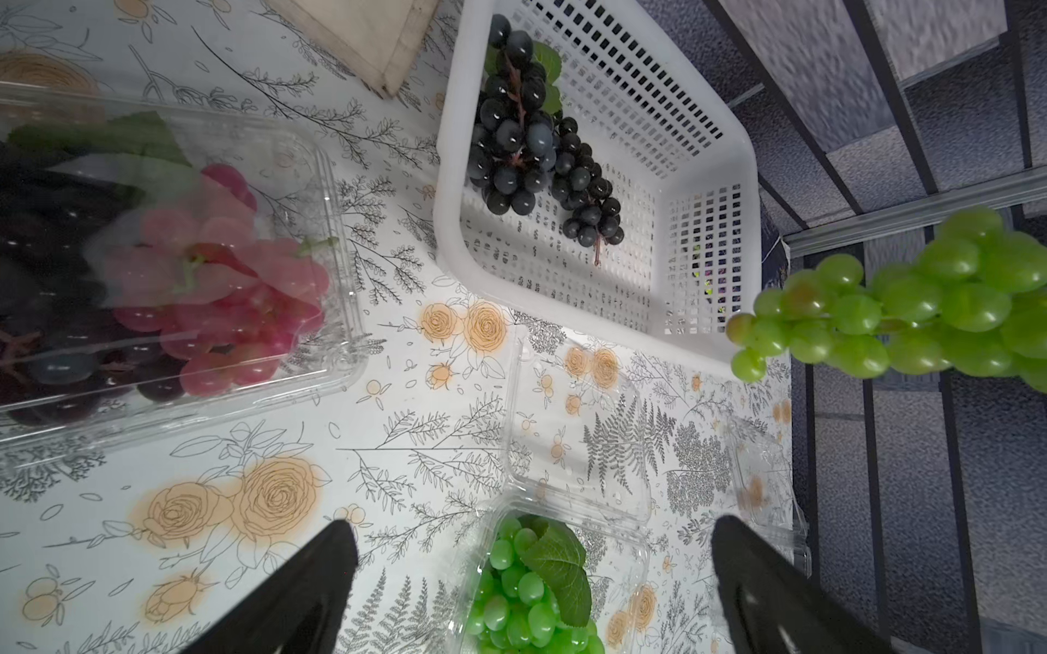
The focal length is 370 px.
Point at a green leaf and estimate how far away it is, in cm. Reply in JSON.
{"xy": [554, 557], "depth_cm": 27.0}
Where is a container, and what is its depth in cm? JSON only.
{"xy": [169, 266], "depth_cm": 14.5}
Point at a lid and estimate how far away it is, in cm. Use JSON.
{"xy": [579, 421], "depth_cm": 36.0}
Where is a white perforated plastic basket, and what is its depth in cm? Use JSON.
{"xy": [667, 287], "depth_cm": 43.7}
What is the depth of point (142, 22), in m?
0.20
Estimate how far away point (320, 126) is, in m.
0.25
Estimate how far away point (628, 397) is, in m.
0.41
